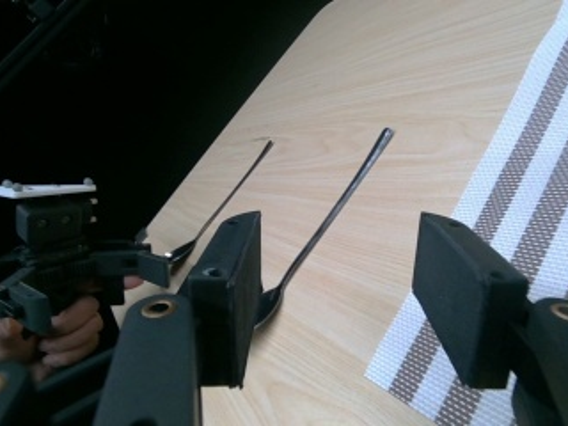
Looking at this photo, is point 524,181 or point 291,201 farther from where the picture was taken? Of point 524,181 and point 291,201, the more distant from the viewpoint is point 291,201.
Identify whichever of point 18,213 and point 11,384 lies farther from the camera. Between point 11,384 and point 18,213, the one that lies farther from the camera is point 18,213.
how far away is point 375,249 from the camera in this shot Point 375,249 lies at roughly 210 millimeters from the camera.
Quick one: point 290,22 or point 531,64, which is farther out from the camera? Of point 531,64 and point 290,22, the one farther from the camera is point 290,22.
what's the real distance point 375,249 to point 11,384 A straight line from point 375,249 to point 11,384 would be 178 millimeters long.
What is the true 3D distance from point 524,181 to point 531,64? The distance of point 524,181 from point 531,64 is about 88 millimeters.
